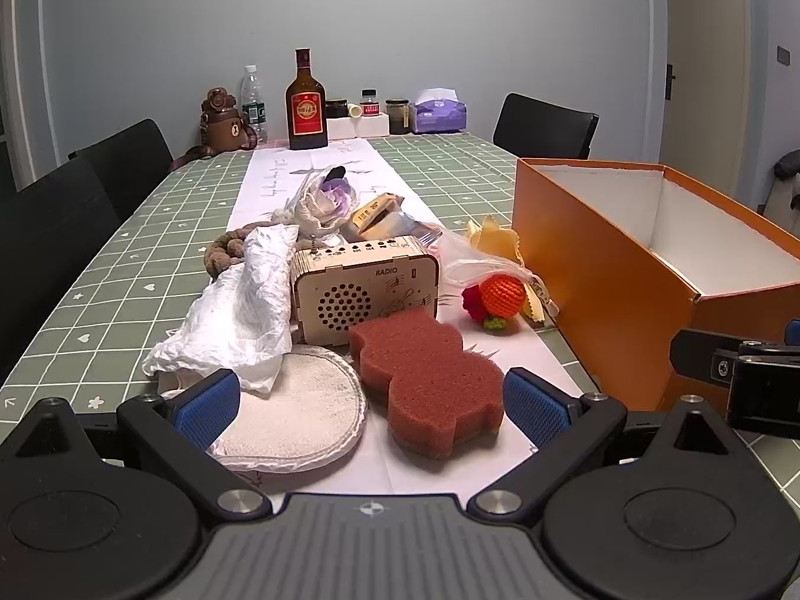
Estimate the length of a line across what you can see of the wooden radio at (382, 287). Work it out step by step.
Physical size ≈ 11.8 cm
Opposite edges: (292, 304), (438, 277)
Size in the image = sqrt((438 - 292)^2 + (304 - 277)^2) = 148 px
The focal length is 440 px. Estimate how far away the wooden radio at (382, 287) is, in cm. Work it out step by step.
Distance from the camera = focal length * physical size / size in the image = 440 * 11.8 / 148 = 35.1 cm
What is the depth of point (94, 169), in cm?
64.3
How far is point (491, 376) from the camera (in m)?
0.273
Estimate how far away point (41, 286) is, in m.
0.423
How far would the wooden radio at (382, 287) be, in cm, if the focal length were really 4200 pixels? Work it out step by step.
Distance from the camera = focal length * physical size / size in the image = 4200 * 11.8 / 148 = 334.9 cm
